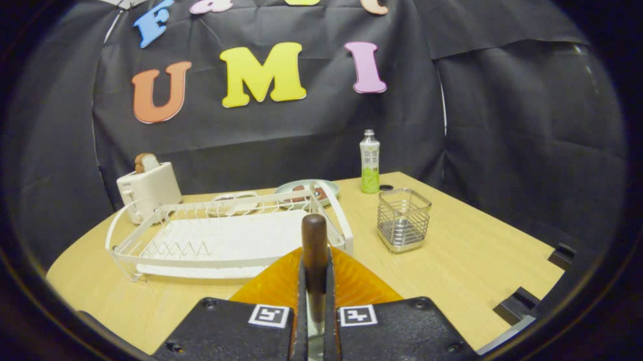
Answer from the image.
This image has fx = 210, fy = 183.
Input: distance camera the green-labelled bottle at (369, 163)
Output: About 603 mm.
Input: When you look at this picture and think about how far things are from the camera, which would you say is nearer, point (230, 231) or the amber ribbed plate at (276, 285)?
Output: The amber ribbed plate at (276, 285).
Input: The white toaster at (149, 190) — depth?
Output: About 413 mm.
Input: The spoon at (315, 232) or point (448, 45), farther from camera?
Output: Point (448, 45).
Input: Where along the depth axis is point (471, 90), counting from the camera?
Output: About 669 mm.
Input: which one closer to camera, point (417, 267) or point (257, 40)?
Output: Point (417, 267).
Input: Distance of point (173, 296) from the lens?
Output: About 216 mm.
